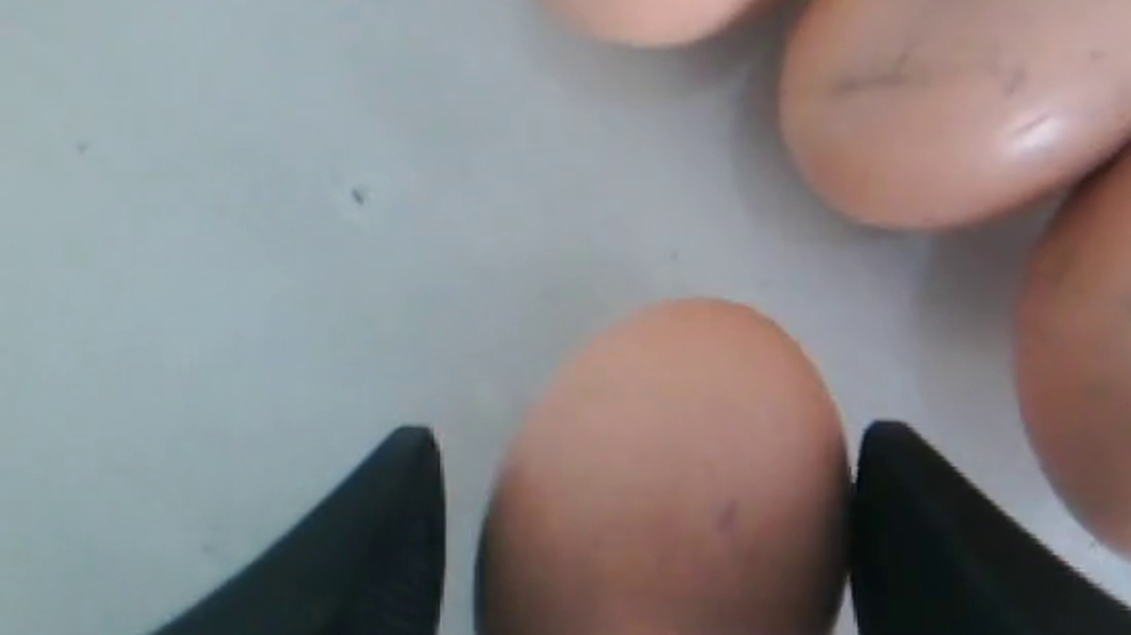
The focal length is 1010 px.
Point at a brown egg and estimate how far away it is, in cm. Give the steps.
Position in the image: (665, 541)
Opposite edges: (484, 531), (844, 531)
Size in the image = 844 - 484 = 360 px
Actual size ≈ 3.7 cm
Distance = focal length · actual size / size in the image = 1010 · 3.7 / 360 = 10.4 cm
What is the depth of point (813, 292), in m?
0.152
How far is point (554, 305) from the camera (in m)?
0.150
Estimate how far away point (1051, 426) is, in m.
0.114
